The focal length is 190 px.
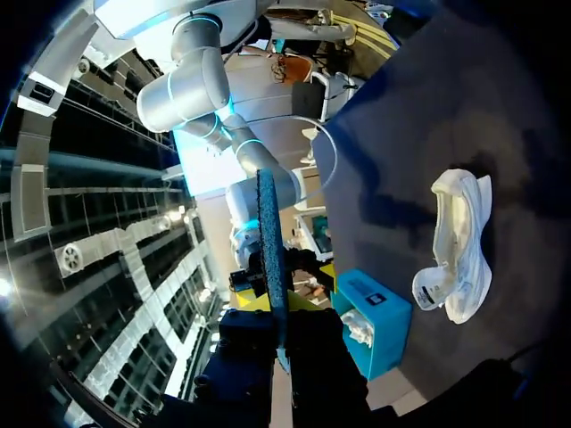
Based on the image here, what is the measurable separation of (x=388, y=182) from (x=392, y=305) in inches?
14.00

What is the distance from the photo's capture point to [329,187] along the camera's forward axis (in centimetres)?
90.3

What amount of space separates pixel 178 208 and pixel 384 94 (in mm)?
6729

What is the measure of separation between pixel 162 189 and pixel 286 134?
16.254 ft

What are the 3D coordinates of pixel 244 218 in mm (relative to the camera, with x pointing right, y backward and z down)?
(-89, -420, 1)

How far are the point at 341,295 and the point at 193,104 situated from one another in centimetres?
85.1

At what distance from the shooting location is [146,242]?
12.797ft

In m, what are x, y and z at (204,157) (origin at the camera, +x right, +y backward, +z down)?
(-0.770, -1.669, -0.600)

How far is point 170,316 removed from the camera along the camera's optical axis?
12.647 ft

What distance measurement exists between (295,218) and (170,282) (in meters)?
4.110

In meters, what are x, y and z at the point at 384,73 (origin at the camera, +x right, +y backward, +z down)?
(0.249, -0.309, -0.357)

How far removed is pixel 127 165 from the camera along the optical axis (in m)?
3.120

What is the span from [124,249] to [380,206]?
439.4 centimetres

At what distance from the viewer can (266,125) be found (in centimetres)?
194.1

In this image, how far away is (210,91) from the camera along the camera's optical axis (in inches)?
9.86

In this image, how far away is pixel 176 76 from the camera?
0.721ft

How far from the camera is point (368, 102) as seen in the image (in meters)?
0.424

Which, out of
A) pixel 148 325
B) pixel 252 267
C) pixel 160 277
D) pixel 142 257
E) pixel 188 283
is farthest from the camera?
pixel 188 283

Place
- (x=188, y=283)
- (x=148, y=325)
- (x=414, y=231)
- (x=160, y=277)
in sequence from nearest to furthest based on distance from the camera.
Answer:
1. (x=414, y=231)
2. (x=148, y=325)
3. (x=160, y=277)
4. (x=188, y=283)

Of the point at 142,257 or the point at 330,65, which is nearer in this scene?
the point at 330,65

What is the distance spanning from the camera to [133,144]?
3.504 metres

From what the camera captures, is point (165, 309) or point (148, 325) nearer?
point (148, 325)

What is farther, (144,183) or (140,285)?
(144,183)
